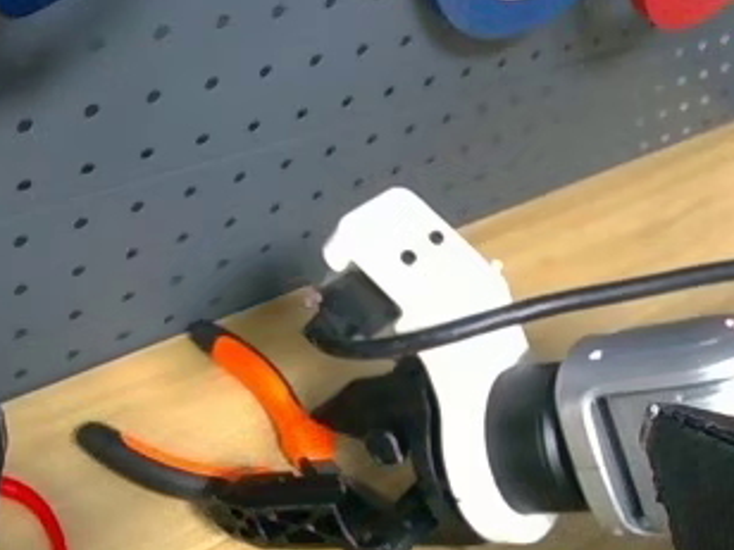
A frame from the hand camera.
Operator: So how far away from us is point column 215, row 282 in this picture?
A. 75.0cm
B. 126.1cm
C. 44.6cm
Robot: C.
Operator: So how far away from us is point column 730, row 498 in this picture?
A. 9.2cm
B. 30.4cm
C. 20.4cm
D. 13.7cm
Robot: A.
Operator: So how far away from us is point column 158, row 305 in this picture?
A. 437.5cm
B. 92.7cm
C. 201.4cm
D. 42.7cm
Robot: D.
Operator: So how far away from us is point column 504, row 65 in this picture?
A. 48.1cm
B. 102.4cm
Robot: A.
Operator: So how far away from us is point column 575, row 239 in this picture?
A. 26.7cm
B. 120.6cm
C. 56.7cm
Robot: C.
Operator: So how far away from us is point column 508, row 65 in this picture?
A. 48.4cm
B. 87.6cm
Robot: A.
